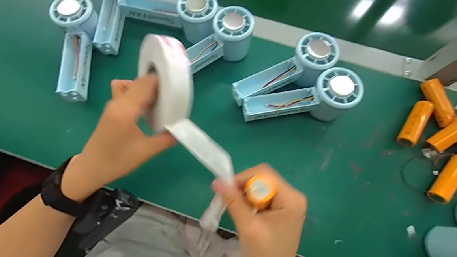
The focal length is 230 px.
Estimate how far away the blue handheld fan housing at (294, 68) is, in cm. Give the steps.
Edges: (237, 106), (335, 41)
Actual size ≈ 16.7 cm
Apparent size = √((335 - 237)² + (106 - 41)²) = 118 px
Distance from the camera = focal length × actual size / apparent size = 230 × 16.7 / 118 = 32.6 cm
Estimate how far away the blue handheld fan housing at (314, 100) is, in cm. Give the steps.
Edges: (245, 121), (362, 81)
Actual size ≈ 17.0 cm
Apparent size = √((362 - 245)² + (121 - 81)²) = 124 px
Distance from the camera = focal length × actual size / apparent size = 230 × 17.0 / 124 = 31.5 cm
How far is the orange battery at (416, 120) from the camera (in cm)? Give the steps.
Edges: (427, 100), (403, 145)
Actual size ≈ 7.3 cm
Apparent size = √((427 - 403)² + (145 - 100)²) = 51 px
Distance from the camera = focal length × actual size / apparent size = 230 × 7.3 / 51 = 32.9 cm
